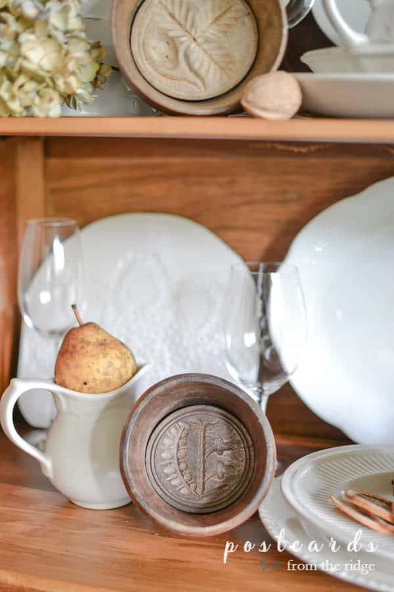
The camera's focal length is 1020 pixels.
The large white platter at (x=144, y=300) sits 93 cm from the camera.
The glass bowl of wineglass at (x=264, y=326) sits 84 cm from the camera.
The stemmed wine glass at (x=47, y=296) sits 89 cm from the camera.
